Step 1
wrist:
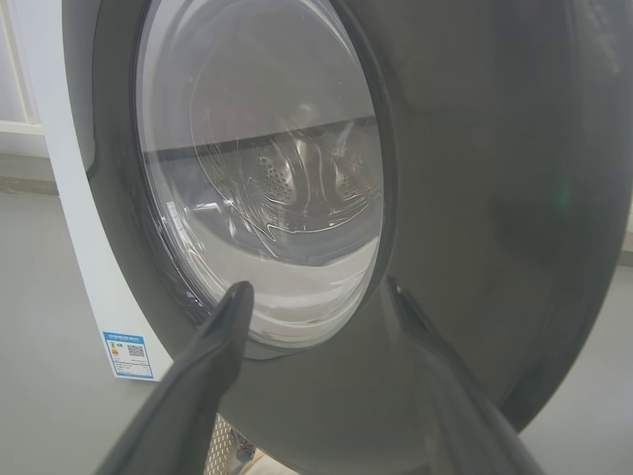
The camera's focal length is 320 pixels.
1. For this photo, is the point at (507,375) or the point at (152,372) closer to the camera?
The point at (507,375) is closer.
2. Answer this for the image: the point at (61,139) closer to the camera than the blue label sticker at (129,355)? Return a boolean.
true
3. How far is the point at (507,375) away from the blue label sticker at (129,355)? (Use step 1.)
59.9 cm
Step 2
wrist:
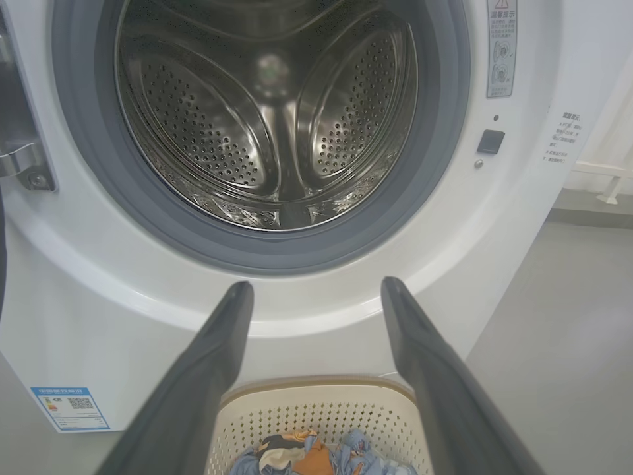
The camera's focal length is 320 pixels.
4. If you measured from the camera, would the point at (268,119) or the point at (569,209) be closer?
Looks like the point at (268,119).
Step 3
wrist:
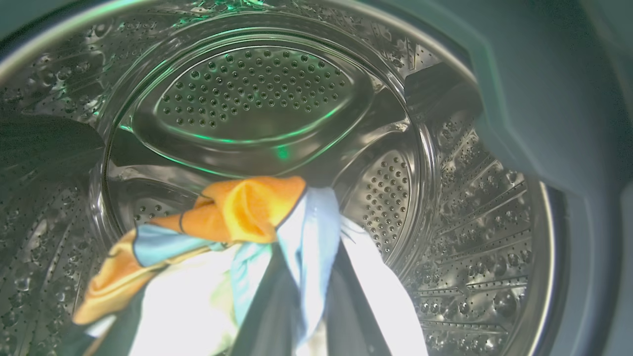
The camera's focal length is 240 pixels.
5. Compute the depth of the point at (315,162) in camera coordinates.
The camera is 34.4 cm from the point at (315,162).
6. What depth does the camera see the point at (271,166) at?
Its depth is about 33.8 cm.
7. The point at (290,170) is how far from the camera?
It's about 33.9 cm away.
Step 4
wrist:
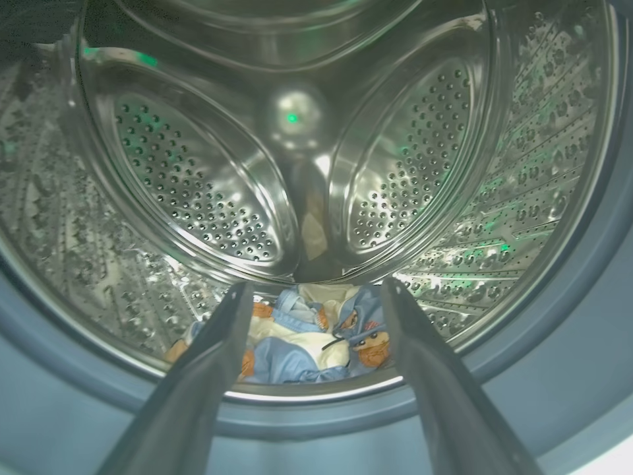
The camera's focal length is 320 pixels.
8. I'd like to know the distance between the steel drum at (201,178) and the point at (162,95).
It comes to 10.4 cm.
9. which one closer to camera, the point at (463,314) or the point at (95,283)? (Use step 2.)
That would be the point at (95,283).
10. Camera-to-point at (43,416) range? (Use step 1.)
Close to 52.3 cm.
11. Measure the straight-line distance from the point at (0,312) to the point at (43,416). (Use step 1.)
They're about 35.2 cm apart.
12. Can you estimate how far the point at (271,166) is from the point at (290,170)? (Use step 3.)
That's roughly 2.8 cm.
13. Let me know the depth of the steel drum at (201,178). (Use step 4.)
42.5 cm.
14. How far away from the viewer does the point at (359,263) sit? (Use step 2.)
36.6 cm, roughly.
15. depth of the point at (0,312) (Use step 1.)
It's roughly 72.0 cm from the lens.
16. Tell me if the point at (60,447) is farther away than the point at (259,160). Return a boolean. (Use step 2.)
false
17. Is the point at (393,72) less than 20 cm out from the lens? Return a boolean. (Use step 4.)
false
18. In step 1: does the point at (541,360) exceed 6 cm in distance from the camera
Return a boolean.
true
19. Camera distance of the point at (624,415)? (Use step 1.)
About 63.0 cm.
